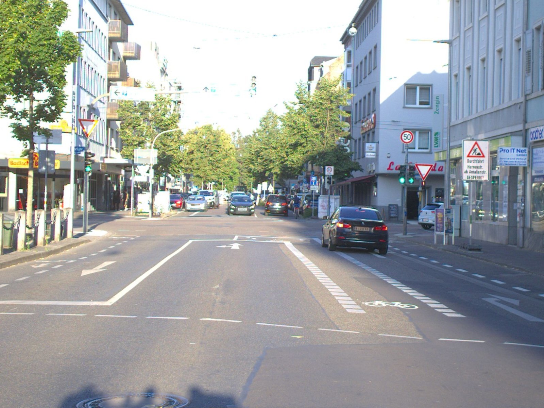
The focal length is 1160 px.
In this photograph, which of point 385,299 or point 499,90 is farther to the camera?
point 499,90

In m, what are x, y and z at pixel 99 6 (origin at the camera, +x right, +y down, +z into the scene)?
(-11.36, -12.92, 76.74)

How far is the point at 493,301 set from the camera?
19.2 metres

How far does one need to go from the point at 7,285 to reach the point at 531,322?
8.98 m

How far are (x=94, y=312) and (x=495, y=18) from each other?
3334 centimetres

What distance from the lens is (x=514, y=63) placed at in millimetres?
41659

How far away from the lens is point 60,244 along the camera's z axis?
34029 millimetres

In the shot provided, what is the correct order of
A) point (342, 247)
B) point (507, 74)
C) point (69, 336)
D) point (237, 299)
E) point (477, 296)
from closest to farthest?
point (69, 336) → point (237, 299) → point (477, 296) → point (342, 247) → point (507, 74)

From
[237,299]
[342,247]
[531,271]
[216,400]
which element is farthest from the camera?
[342,247]

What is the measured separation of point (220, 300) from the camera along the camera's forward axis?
16463mm

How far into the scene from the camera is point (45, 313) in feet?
48.3

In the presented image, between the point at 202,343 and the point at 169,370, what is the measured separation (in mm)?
1696

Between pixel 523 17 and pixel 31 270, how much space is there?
23.0 metres

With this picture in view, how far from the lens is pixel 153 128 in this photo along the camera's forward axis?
78519 millimetres

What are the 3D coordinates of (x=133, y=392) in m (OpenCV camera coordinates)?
(-1.05, 1.42, 8.81)

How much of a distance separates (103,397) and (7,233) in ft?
65.6

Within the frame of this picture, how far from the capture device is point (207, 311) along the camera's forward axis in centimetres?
1485

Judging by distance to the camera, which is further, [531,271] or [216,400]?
[531,271]

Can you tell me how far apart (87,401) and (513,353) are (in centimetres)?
507

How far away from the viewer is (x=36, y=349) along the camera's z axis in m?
11.3

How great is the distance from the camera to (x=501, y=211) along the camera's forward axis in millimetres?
43178

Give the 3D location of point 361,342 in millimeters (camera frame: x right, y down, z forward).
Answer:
(947, 1460, 12386)

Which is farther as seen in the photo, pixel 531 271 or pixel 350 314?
pixel 531 271
